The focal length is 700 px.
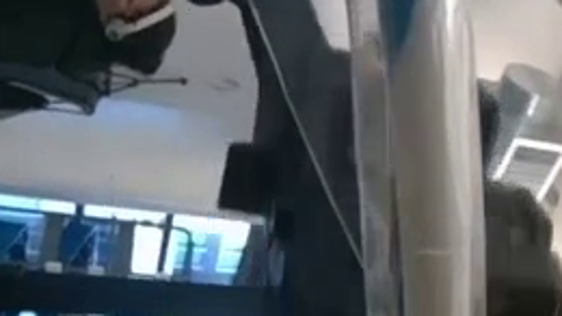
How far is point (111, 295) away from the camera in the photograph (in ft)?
2.31

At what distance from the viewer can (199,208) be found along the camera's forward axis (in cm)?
506.7

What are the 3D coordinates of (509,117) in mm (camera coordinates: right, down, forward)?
(977, -172, 2933)

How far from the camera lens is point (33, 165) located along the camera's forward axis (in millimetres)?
4728

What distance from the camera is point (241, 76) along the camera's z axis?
479.4 centimetres

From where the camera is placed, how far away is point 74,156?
4.76m

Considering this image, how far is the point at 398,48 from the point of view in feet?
0.27

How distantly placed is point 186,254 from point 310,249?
5053 millimetres

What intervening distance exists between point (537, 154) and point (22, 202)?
3359mm

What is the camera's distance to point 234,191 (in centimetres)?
34.6

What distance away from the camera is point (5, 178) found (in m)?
4.73

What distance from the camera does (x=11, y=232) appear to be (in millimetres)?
4861

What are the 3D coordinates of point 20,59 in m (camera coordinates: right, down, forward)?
(-0.745, -0.278, 2.177)

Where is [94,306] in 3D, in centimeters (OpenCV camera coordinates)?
(-18.1, 14.6, 70.2)

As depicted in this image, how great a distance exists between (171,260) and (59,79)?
306.6 centimetres
